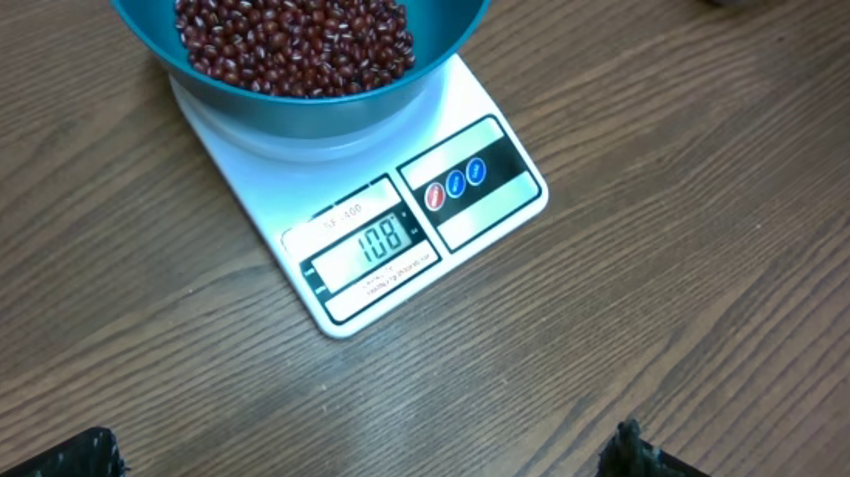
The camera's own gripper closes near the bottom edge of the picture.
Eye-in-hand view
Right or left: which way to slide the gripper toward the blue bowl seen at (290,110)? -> I'm going with left.
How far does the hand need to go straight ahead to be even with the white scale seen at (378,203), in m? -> Approximately 0.188 m.
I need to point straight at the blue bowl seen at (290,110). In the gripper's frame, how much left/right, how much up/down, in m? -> It's 0.031 m to the left and 0.045 m up.
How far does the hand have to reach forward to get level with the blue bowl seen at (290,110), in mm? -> Approx. 134 mm.
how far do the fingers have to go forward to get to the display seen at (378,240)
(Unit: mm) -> About 177 mm.
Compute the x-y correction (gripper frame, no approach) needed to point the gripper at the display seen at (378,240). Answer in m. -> The sideways and vertical offset from the gripper's axis to the display seen at (378,240) is 0.005 m to the right and 0.026 m down.
